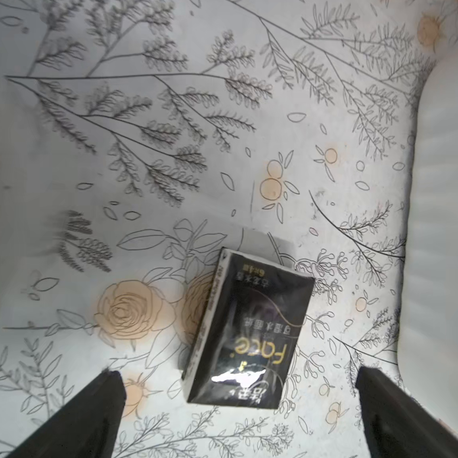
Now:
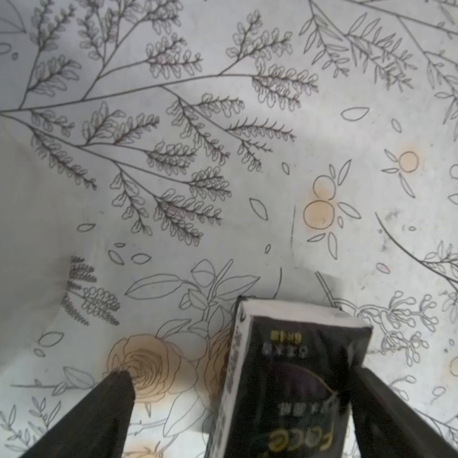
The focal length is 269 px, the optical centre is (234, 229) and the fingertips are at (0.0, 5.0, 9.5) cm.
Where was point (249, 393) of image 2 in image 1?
[224, 308]
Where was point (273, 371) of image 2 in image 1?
[242, 294]
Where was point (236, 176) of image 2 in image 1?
[211, 154]
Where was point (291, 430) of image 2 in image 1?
[251, 339]
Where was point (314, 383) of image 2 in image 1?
[271, 307]
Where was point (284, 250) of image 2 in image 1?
[245, 214]
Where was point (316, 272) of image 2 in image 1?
[268, 233]
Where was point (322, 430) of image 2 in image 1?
[275, 347]
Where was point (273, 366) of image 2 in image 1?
[243, 290]
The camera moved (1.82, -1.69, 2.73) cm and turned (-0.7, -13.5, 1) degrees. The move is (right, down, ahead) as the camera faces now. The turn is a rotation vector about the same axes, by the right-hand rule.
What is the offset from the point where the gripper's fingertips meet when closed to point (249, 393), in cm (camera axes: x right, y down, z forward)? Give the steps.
In image 1: (224, 308)
Lens distortion: small
Corrected for the turn = (224, 308) rotated by (0.7, 13.5, -1) degrees = (289, 306)
Shift in y = 306 - 393 = -87 px
Pixels from centre = 306 - 229 = 77 px
Depth = (focal length * move down - pixels from centre * move ahead) / shift = (269 * (-1.69) - 77 * 2.73) / (-87) = (-454.61 - 210.21) / (-87) = -664.82 / (-87) = 7.6 cm
Right of the camera ≈ 0.4 cm
Down from the camera ≈ 4.4 cm
Offset = (right, down, depth) - fingertips = (0.4, 4.4, 7.6) - (0.0, 5.0, 9.5) = (0.4, -0.6, -1.9) cm
Would the fingertips close on that exact spot? maybe
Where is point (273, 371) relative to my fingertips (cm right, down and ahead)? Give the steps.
In image 1: (242, 294)
Lens distortion: small
Corrected for the turn = (242, 294) rotated by (0.7, 13.5, -1) degrees = (308, 292)
Shift in y = 292 - 371 = -79 px
Pixels from centre = 292 - 229 = 63 px
Depth = (focal length * move down - pixels from centre * move ahead) / shift = (269 * (-1.69) - 63 * 2.73) / (-79) = (-454.61 - 171.99) / (-79) = -626.6 / (-79) = 7.9 cm
Right of the camera ≈ 1.2 cm
Down from the camera ≈ 3.9 cm
Offset = (right, down, depth) - fingertips = (1.2, 3.9, 7.9) - (0.0, 5.0, 9.5) = (1.2, -1.1, -1.6) cm
Would the fingertips close on that exact spot? maybe
